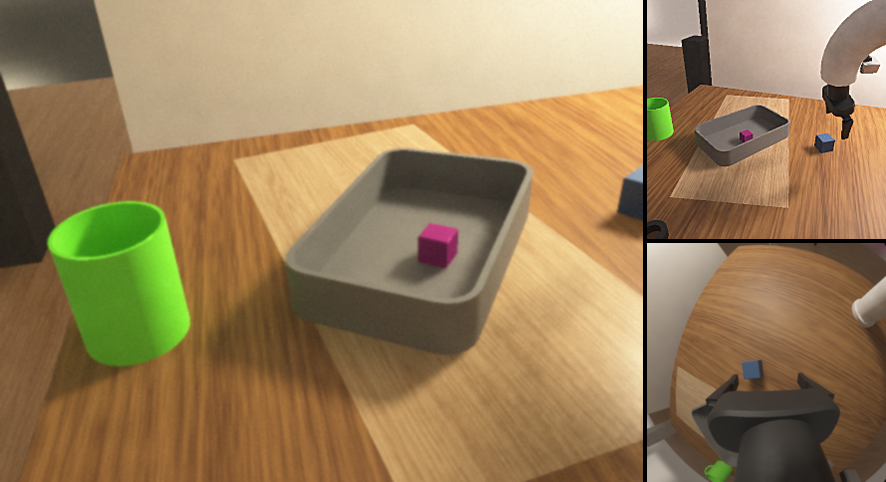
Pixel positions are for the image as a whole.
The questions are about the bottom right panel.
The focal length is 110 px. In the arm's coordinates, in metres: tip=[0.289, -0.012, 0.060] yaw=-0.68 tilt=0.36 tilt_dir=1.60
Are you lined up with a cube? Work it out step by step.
Cube: pixel (753, 369)
Spot straight below the gripper: (776, 371)
Offset right in the image ≈ -0.049 m
Offset up in the image ≈ 0.008 m
Image right, in the arm's axes = (cos(yaw), sin(yaw)) = (cos(-0.68), sin(-0.68)) = (0.778, -0.629)
Image up, in the arm's axes = (-sin(yaw), cos(yaw)) = (0.629, 0.778)
Move = offset right × image right + offset up × image up = -0.049 × (0.778, -0.629) + 0.008 × (0.629, 0.778) = (-0.033, 0.037) m
Target = tip + move = (0.289, -0.012) + (-0.033, 0.037) = (0.256, 0.025) m
Distance to move = √((-0.033)² + 0.037²) = 0.050 m
Lined up (within 0.02 m)? 0.050 ≥ 0.02, so no
